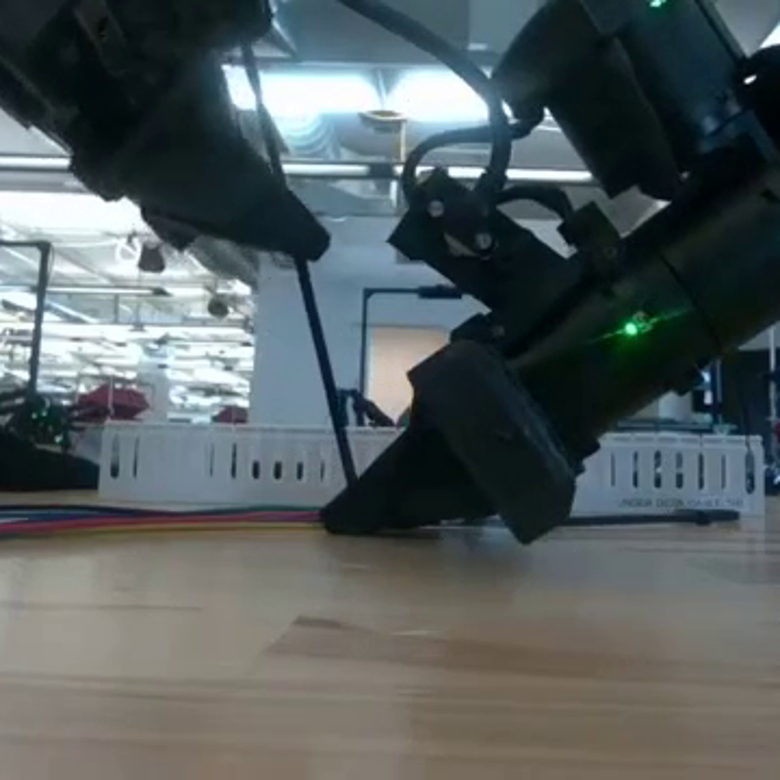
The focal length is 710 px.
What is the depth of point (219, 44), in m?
0.312
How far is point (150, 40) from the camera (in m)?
0.251
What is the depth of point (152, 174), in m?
0.260
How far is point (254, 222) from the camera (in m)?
0.274
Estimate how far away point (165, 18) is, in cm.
28.0
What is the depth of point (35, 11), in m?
0.190
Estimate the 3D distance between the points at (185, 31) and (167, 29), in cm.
0.9
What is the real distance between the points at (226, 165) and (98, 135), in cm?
6.1
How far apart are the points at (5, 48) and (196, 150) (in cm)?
8.5
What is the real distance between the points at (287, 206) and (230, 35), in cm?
9.7
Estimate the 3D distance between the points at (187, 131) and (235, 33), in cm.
7.2
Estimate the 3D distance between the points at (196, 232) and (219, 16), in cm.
10.9
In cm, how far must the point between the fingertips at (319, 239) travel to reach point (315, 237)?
0.5
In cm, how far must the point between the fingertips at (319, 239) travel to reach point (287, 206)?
1.8
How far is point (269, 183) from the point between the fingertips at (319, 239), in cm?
2.8
